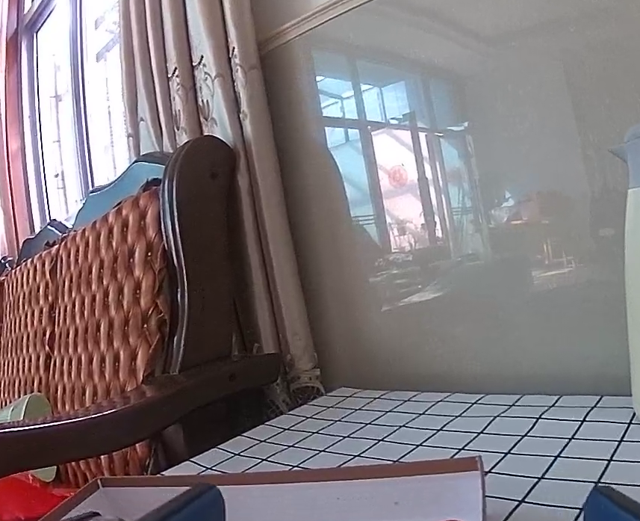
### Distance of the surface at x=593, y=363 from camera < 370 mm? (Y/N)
N

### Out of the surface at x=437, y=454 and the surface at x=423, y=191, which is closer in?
the surface at x=437, y=454

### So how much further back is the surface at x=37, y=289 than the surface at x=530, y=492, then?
820 mm

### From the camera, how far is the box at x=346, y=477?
371 mm

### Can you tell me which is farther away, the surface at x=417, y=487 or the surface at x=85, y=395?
the surface at x=85, y=395

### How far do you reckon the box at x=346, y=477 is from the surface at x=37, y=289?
1060 mm

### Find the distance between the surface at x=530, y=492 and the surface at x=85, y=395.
773 mm

